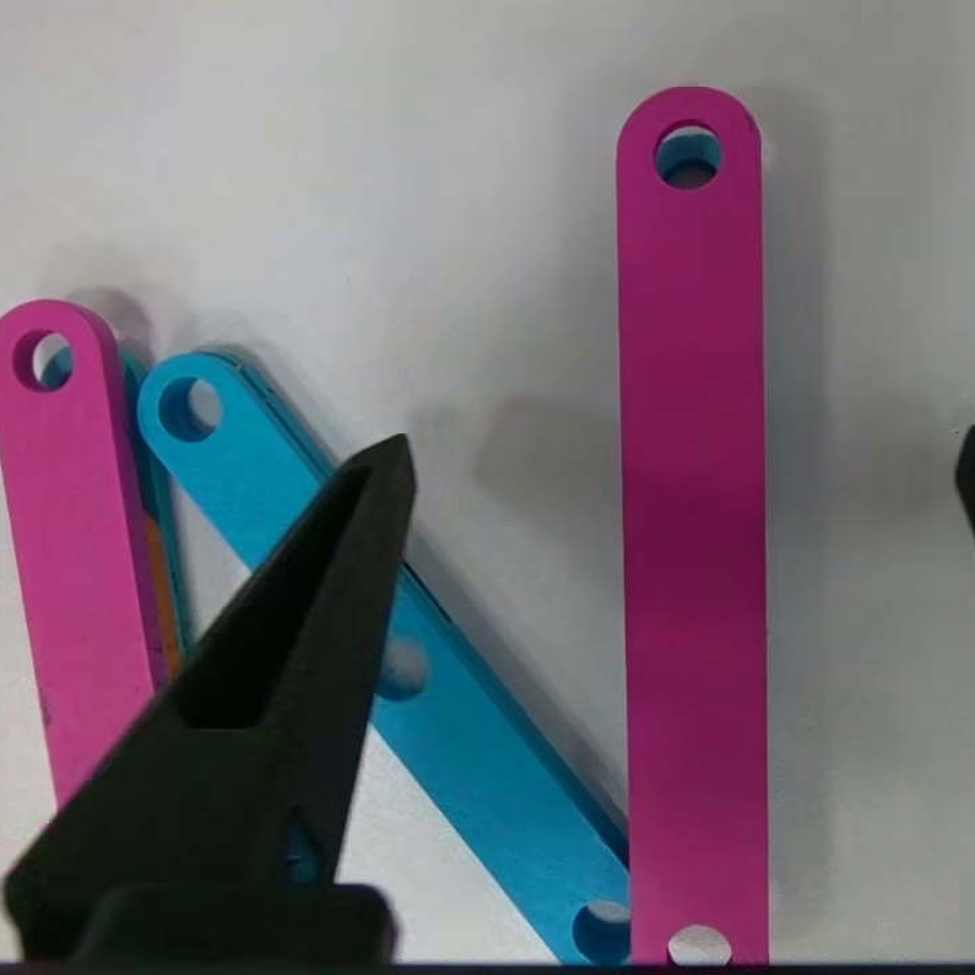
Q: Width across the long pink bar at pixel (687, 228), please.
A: About 1.9 centimetres
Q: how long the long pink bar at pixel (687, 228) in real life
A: About 11.5 centimetres
